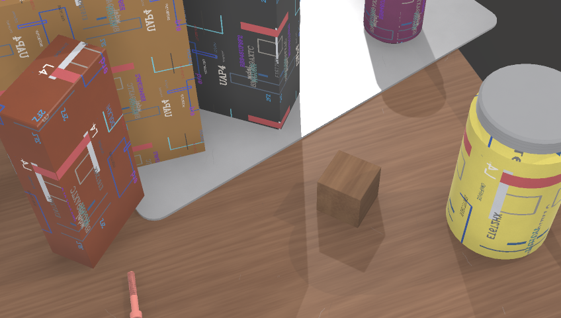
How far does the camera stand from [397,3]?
758 millimetres

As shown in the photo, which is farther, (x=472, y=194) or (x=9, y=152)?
(x=472, y=194)

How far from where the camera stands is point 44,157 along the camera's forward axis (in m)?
0.528

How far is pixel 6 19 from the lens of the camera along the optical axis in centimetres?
54.8

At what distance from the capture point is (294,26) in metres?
0.682

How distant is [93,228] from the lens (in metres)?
0.615

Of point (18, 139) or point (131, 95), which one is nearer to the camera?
point (18, 139)

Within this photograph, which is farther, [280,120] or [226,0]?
[280,120]

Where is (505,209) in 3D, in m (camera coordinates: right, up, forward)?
(0.170, -0.038, 0.580)

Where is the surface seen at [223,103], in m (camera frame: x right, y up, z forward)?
(-0.054, 0.053, 0.731)

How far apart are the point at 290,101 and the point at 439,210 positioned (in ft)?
0.581

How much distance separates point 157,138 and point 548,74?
33.3 centimetres

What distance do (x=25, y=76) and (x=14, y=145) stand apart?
0.160 feet

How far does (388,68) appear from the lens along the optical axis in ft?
2.565

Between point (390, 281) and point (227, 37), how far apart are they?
249 millimetres

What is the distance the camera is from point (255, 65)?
2.219 feet

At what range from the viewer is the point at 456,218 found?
2.074 feet
